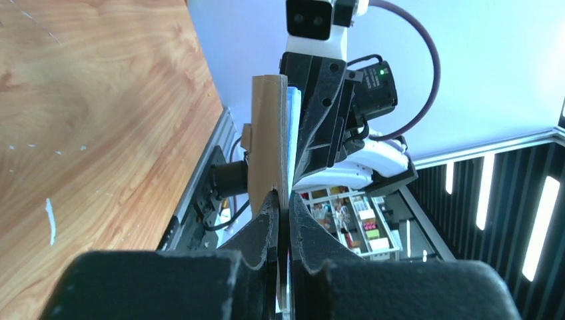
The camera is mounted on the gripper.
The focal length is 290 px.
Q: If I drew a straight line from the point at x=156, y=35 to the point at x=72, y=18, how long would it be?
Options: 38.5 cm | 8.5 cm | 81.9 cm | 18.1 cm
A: 18.1 cm
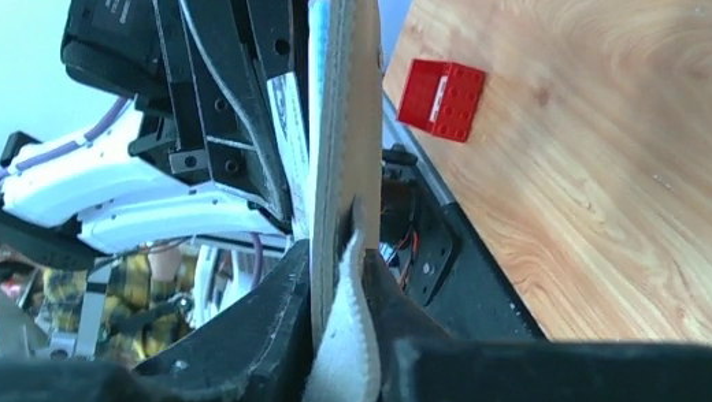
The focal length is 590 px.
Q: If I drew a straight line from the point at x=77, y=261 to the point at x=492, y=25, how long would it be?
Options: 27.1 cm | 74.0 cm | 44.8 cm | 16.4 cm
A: 44.8 cm
